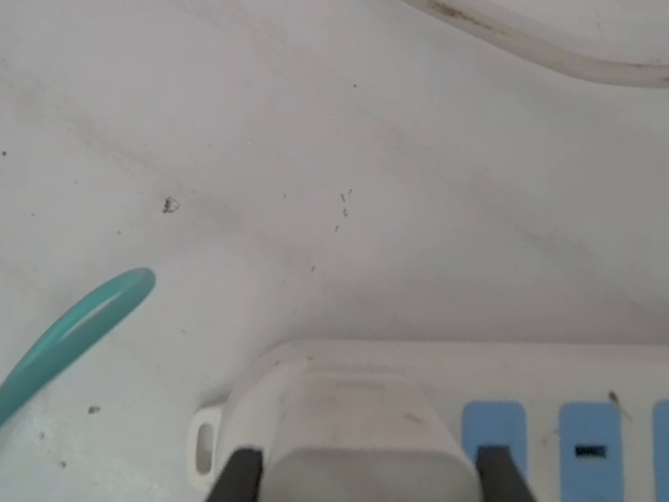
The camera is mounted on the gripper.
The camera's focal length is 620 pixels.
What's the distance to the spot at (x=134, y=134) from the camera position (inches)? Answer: 6.8 in
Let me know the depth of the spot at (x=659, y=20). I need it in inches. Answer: 7.4 in
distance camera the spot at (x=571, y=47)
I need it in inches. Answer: 7.3 in
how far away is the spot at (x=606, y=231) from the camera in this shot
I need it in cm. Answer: 18.6 cm
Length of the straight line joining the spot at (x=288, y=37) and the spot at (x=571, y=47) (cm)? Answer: 8.9 cm
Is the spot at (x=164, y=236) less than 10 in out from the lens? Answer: yes
